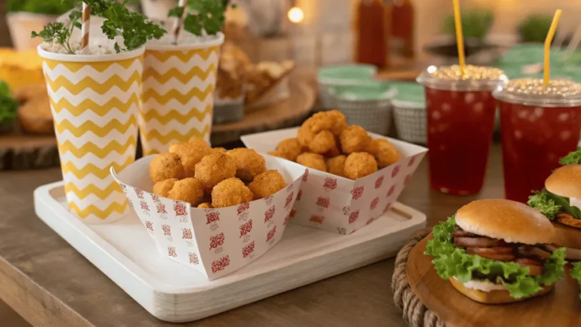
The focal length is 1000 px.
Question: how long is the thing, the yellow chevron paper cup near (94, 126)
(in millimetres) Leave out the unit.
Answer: 150

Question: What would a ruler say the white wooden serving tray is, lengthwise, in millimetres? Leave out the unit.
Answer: 326

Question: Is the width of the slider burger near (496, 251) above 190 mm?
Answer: no

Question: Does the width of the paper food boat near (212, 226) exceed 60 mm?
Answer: yes

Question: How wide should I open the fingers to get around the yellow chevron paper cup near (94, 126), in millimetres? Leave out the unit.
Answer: 73

